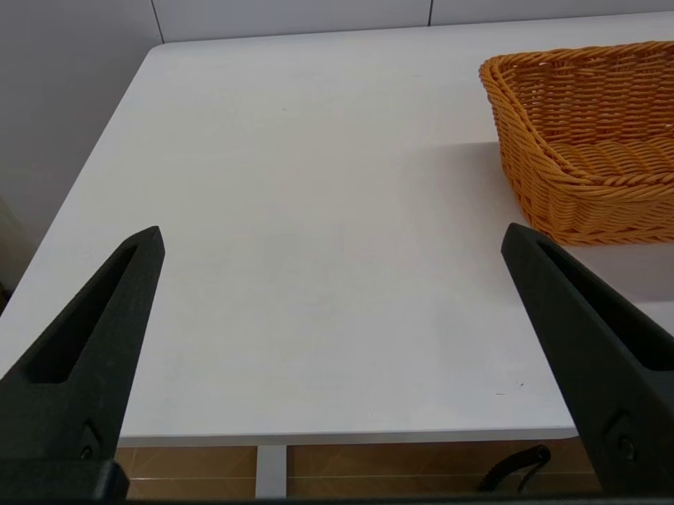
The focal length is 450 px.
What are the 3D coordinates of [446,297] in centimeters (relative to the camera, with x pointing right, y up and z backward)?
(8.2, -3.4, -34.8)

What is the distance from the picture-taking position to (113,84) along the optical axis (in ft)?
2.47

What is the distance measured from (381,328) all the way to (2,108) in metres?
0.84

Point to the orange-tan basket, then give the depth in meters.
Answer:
[629,140], 0.461 meters

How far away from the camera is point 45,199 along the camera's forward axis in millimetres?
942

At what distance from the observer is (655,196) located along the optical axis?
307 millimetres

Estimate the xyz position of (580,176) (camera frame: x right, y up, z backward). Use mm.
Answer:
(161, 50, -311)

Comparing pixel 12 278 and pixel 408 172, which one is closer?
pixel 408 172

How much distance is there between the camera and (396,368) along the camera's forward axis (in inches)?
12.00

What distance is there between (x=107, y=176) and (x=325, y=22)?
42.6 cm

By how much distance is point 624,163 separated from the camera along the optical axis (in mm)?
437

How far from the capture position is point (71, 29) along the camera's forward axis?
683 mm

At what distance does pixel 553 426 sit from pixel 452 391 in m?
0.06

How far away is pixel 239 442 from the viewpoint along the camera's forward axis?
277 mm

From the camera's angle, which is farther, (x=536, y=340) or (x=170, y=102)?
(x=170, y=102)

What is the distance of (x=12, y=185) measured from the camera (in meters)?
0.91

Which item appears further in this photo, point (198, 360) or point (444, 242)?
point (444, 242)

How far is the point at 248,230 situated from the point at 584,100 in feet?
1.09
